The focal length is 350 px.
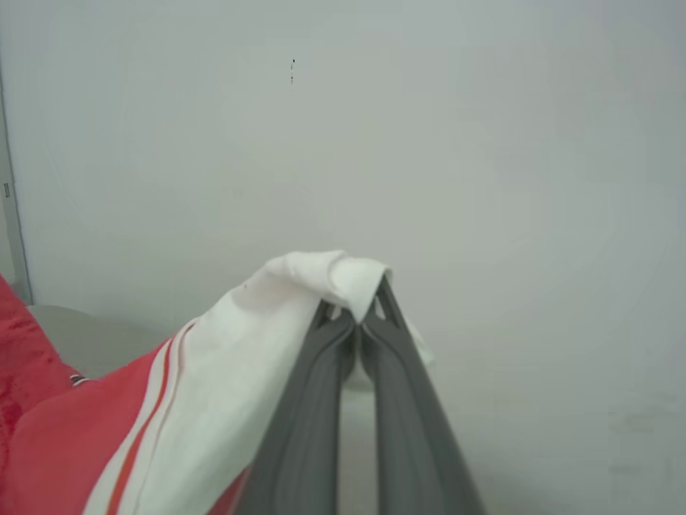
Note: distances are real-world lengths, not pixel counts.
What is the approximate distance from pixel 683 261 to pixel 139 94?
3.094 feet

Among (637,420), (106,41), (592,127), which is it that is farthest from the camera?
(106,41)

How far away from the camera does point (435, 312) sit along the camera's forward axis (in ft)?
1.87

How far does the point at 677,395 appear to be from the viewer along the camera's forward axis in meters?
0.46

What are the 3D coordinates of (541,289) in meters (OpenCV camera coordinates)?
(0.292, 0.047, 0.499)

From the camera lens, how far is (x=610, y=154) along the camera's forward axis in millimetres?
427

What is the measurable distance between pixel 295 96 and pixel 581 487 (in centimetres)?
79.7

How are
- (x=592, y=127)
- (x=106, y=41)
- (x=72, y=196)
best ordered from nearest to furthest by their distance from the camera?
(x=592, y=127), (x=106, y=41), (x=72, y=196)

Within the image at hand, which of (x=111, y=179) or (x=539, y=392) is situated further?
(x=111, y=179)

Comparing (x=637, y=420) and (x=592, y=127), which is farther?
(x=637, y=420)

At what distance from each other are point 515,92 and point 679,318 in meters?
0.38

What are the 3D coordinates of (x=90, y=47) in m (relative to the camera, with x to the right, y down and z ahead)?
(-0.519, -0.431, 0.705)

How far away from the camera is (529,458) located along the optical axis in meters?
0.57

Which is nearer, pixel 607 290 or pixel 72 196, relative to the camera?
pixel 607 290

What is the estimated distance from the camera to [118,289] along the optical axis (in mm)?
852

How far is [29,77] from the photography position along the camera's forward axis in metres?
0.79

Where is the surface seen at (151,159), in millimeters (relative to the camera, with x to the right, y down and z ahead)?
(-388, -200, 714)

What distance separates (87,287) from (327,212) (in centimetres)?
71.7

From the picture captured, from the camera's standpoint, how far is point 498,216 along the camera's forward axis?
1.632 ft

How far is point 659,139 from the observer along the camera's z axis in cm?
40.3

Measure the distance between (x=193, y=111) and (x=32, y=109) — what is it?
0.49 m

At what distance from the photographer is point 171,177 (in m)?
0.70

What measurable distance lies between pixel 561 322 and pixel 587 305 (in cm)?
4.3
